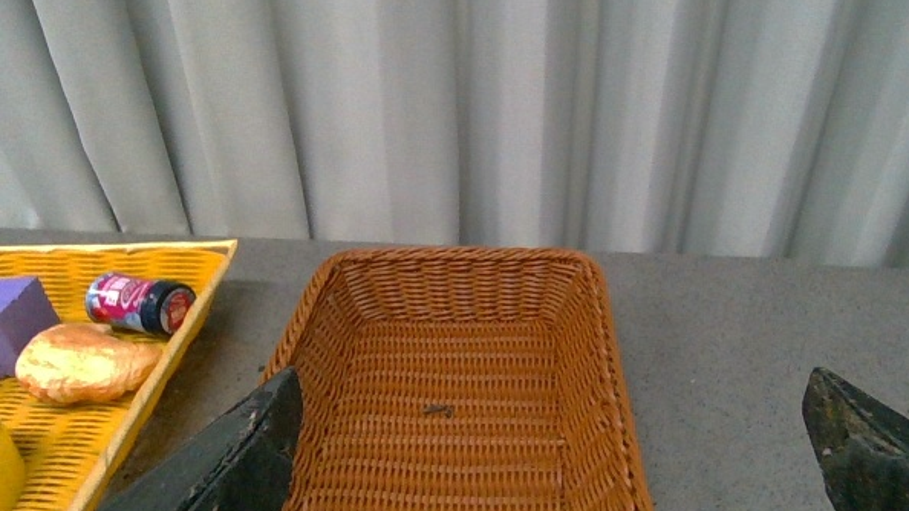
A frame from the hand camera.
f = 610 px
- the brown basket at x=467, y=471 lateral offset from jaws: left: 2.4 cm
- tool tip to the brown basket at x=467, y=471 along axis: 20.1 cm
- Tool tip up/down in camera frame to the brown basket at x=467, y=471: down
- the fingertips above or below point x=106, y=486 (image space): above
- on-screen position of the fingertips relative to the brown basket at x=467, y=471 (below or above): above
